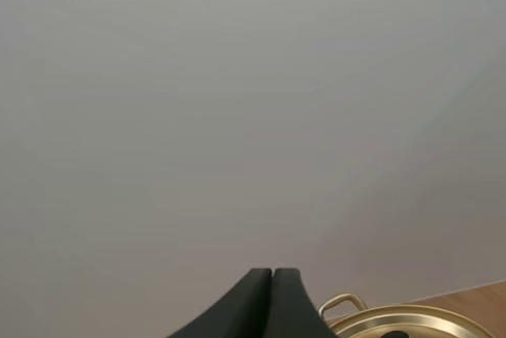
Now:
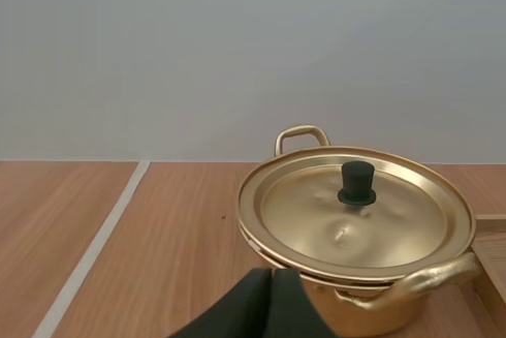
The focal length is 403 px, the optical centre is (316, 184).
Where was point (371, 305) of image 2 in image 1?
out of view
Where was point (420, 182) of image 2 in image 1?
[457, 331]
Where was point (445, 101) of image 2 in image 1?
[462, 233]
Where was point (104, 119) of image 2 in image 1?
[166, 316]
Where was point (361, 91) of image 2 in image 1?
[384, 242]
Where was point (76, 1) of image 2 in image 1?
[137, 228]
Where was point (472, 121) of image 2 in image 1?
[493, 243]
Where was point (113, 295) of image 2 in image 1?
out of view
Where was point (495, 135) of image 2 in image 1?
out of view
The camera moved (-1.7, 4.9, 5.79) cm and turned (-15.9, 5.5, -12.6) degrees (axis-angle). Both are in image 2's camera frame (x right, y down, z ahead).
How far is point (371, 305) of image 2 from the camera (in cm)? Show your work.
Match in image 1: out of view, so can't triangulate
Estimated depth: about 23.1 cm
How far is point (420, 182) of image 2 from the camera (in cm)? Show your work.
Match in image 1: (457, 331)
Lens distortion: small
Without the rotation = (457, 331) rotated by (15.9, -5.5, 12.6) degrees = (387, 232)
Parallax in y = 232 - 182 = 50 px
Pixels from centre = 232 - 184 = 48 px
Depth = (focal length * move down - pixels from centre * move ahead) / parallax = (403 * 4.9 - 48 * 5.79) / 50 = (1974.7 - 277.92) / 50 = 1696.78 / 50 = 33.9 cm
